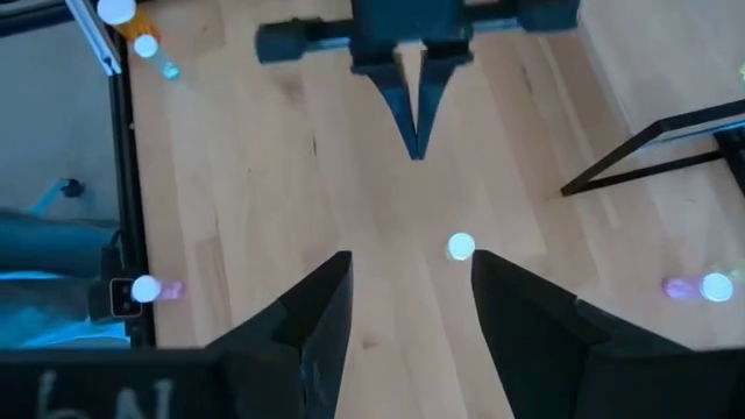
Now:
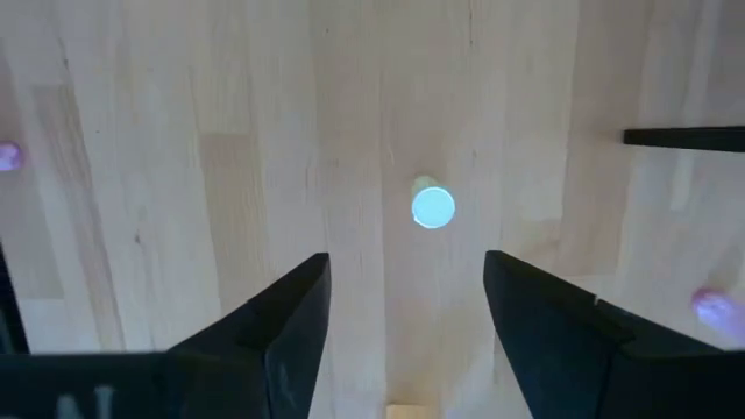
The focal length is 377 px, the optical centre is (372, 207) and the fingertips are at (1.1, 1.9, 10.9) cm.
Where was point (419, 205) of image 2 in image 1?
[452, 246]
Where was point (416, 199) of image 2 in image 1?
[449, 243]
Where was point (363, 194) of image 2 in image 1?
[414, 264]
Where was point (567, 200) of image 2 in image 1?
[545, 239]
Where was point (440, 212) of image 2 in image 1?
[465, 248]
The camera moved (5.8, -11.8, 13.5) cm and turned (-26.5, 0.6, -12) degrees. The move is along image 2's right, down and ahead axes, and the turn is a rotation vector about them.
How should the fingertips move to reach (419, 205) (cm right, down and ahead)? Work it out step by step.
Same point in image 1: (452, 246)
Lens distortion: small
With the camera's turn undone = (452, 246) rotated by (26.5, -0.6, 12) degrees = (461, 84)
Shift in y = 84 - 205 = -121 px
Pixels from centre = 84 - 207 = -123 px
Depth = (focal length * move down - pixels from centre * move ahead) / shift = (377 * (-11.8) - (-123) * 13.5) / (-121) = (-4448.6 - (-1660.5)) / (-121) = -2788.1 / (-121) = 23.0 cm
Right of the camera = (x - centre x) * depth / focal length = (419 - 372) * 23.0 / 377 = 2.9 cm
Down from the camera = (y - centre y) * depth / focal length = (205 - 207) * 23.0 / 377 = -0.1 cm
From the fingertips = (right, down, depth) - fingertips = (2.9, -0.1, 23.0) - (1.1, 1.9, 10.9) = (1.8, -2.0, 12.1) cm
Is that point where the fingertips would close? no
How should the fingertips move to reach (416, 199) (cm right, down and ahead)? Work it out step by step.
Same point in image 1: (449, 243)
Lens distortion: small
With the camera's turn undone = (449, 243) rotated by (26.5, -0.6, 12) degrees = (459, 80)
Shift in y = 80 - 199 = -119 px
Pixels from centre = 80 - 207 = -127 px
Depth = (focal length * move down - pixels from centre * move ahead) / shift = (377 * (-11.8) - (-127) * 13.5) / (-119) = (-4448.6 - (-1714.5)) / (-119) = -2734.1 / (-119) = 23.0 cm
Right of the camera = (x - centre x) * depth / focal length = (416 - 372) * 23.0 / 377 = 2.7 cm
Down from the camera = (y - centre y) * depth / focal length = (199 - 207) * 23.0 / 377 = -0.5 cm
From the fingertips = (right, down, depth) - fingertips = (2.7, -0.5, 23.0) - (1.1, 1.9, 10.9) = (1.6, -2.4, 12.1) cm
Is that point where the fingertips would close? no
